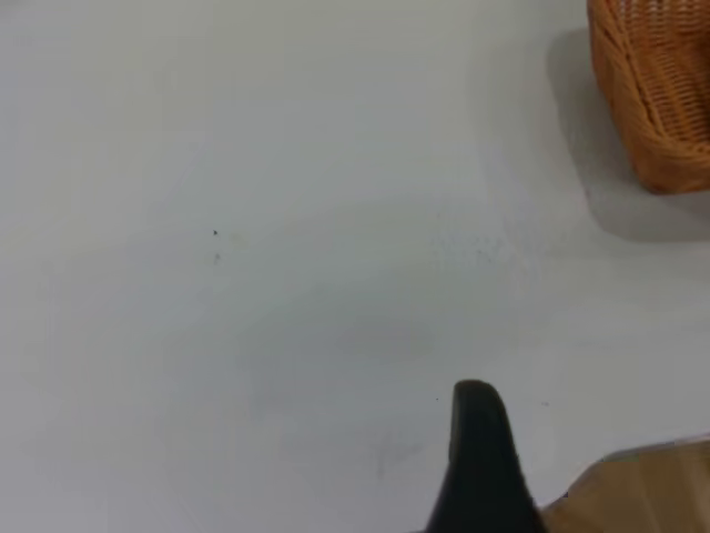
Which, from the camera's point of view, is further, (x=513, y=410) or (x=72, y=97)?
(x=72, y=97)

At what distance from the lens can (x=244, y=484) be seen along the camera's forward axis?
0.422 metres

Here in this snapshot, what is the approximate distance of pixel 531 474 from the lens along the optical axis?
1.353 ft

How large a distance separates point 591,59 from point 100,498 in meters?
0.463

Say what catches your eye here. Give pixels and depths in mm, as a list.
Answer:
- basket (660, 93): 520 mm

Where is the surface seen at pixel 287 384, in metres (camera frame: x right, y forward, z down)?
(-0.049, 0.448, 0.072)

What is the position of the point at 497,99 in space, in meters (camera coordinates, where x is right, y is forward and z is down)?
(0.107, 0.542, -0.140)

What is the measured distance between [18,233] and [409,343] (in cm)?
30.7

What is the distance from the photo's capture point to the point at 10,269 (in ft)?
1.653

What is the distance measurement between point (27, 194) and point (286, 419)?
27.9 centimetres

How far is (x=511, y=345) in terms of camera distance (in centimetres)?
44.9

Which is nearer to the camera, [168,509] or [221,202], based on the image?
[168,509]

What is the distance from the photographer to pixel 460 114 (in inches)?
21.16

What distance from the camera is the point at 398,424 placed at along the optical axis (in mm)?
431

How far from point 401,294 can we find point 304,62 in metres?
0.231

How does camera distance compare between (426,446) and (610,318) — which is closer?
(426,446)

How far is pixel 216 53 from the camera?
0.585 m

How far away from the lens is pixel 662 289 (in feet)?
1.505
